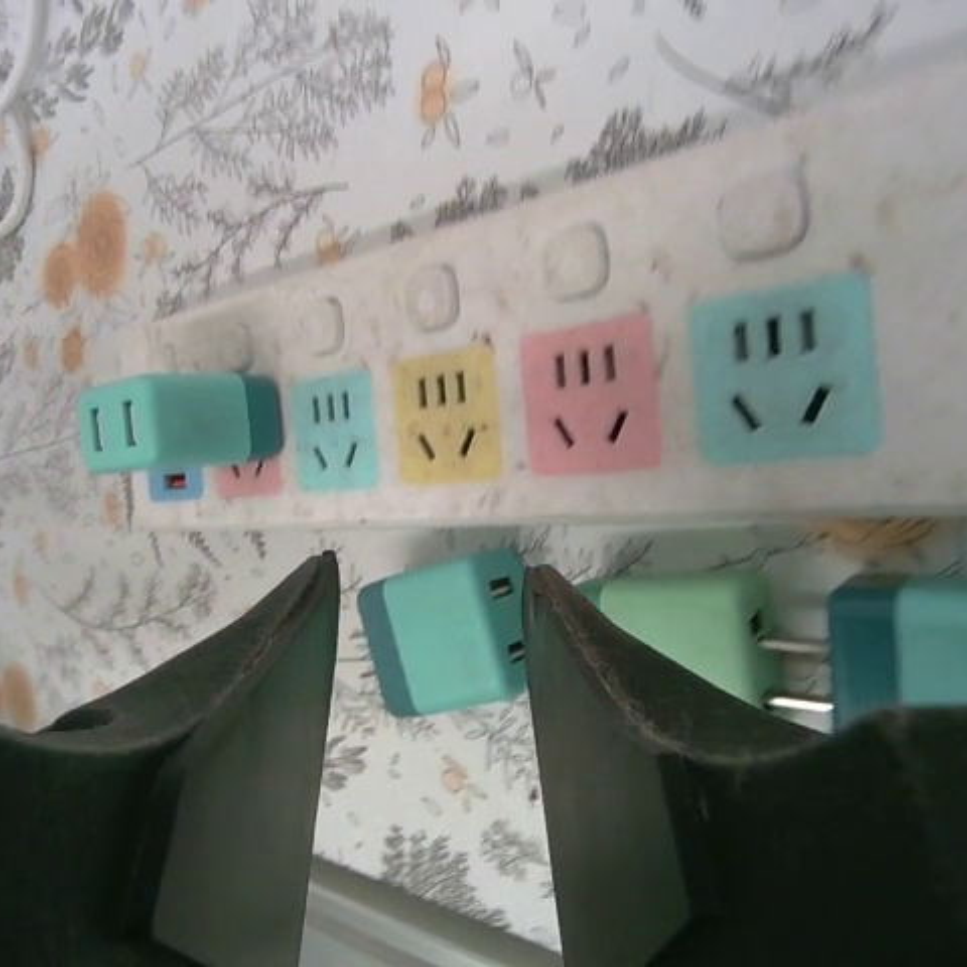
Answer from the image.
Q1. Working leftmost-first in the camera view, which should be grasped before the other, the teal plug at x=164, y=422 or the white power strip at x=899, y=383?
A1. the teal plug

Q2. If the gripper were lined up over the white power strip at x=899, y=383 but meant to reach the teal plug at x=164, y=422, which way should it shift in the image, left or right?
A2. left

Q3. Would the teal plug at x=164, y=422 lead if the teal plug at x=164, y=422 and the white power strip at x=899, y=383 got reeled in toward the camera together?
A3. no

